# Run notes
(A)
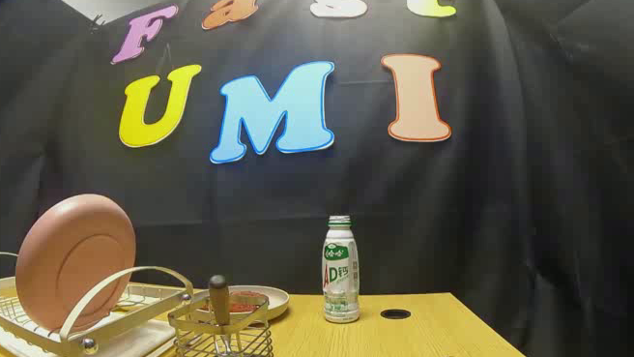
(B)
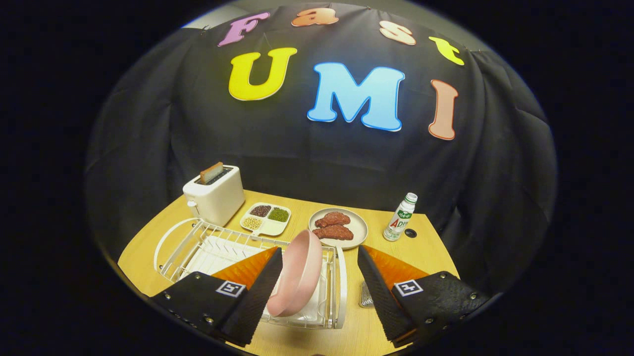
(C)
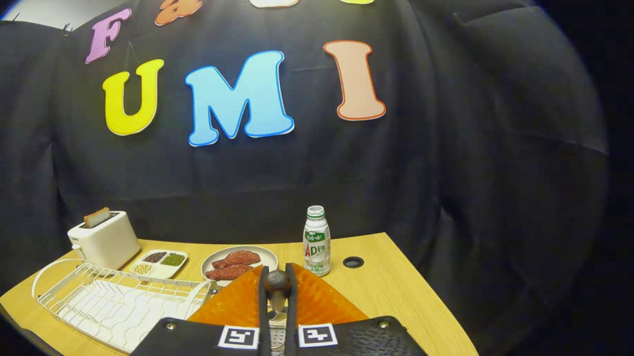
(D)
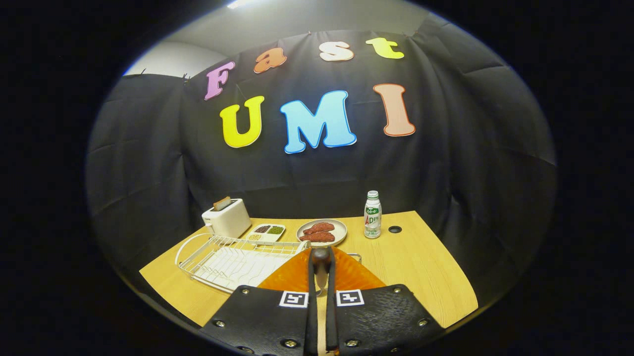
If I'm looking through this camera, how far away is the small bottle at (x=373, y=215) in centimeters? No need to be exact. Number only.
51
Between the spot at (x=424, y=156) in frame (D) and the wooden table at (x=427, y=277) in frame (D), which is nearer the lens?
wooden table at (x=427, y=277) in frame (D)
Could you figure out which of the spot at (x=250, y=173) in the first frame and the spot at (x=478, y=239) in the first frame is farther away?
spot at (x=250, y=173) in the first frame
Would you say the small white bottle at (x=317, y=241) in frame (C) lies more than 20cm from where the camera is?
yes
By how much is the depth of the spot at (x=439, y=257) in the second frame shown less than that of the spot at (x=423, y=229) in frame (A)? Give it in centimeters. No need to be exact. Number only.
29
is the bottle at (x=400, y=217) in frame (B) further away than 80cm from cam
no
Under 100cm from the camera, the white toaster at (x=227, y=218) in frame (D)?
yes
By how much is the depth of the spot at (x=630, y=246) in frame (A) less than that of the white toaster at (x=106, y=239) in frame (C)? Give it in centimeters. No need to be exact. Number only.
7
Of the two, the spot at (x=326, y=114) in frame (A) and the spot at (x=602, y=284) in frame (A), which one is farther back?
spot at (x=326, y=114) in frame (A)
